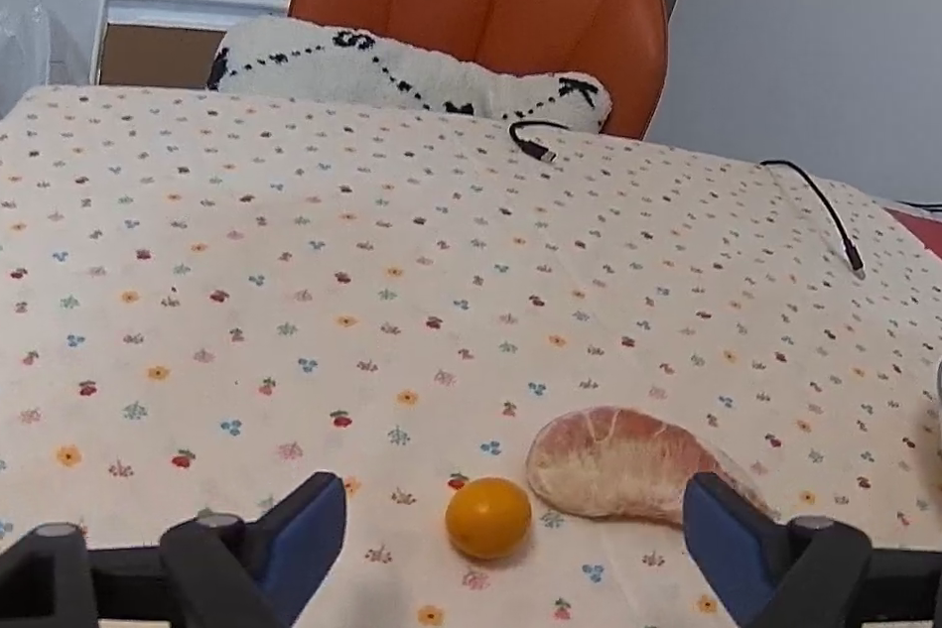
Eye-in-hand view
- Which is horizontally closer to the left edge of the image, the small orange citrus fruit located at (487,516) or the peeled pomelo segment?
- the small orange citrus fruit
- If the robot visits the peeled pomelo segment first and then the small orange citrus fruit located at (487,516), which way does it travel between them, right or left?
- left
